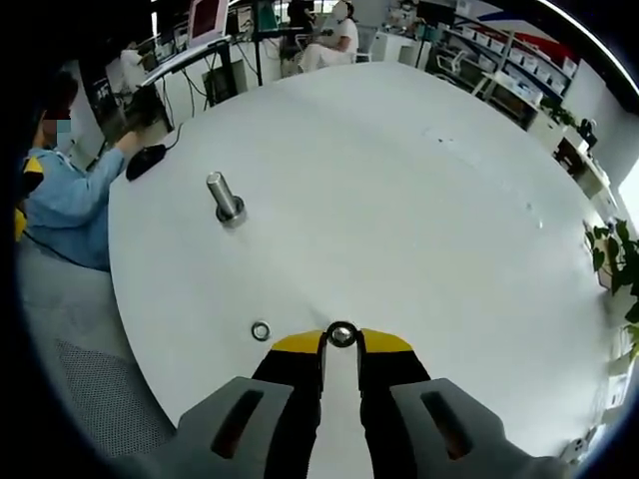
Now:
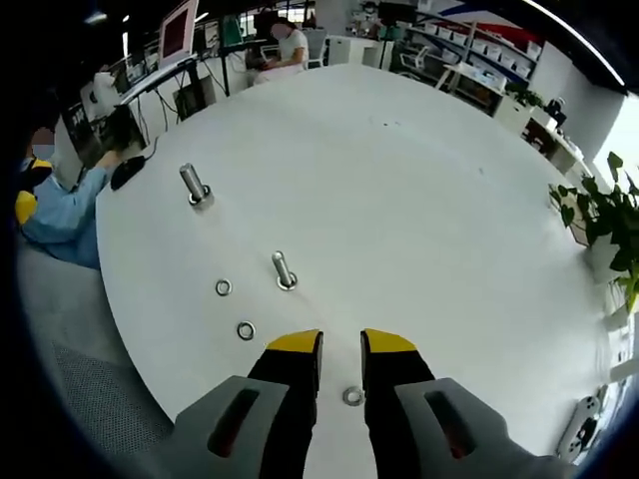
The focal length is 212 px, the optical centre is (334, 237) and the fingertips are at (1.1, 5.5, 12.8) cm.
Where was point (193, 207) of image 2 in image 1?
[220, 220]
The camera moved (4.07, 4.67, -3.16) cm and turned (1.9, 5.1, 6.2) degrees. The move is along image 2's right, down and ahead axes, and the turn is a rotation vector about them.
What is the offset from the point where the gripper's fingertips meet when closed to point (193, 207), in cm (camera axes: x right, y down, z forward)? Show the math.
Match in image 1: (220, 220)
Lens distortion: too large to triangulate
Depth ≈ 23.8 cm
Right of the camera ≈ -19.1 cm
Down from the camera ≈ -4.2 cm
From the fingertips = (right, down, depth) - fingertips = (-19.1, -4.2, 23.8) - (1.1, 5.5, 12.8) = (-20.2, -9.7, 11.0) cm
Is that point where the fingertips would close? no
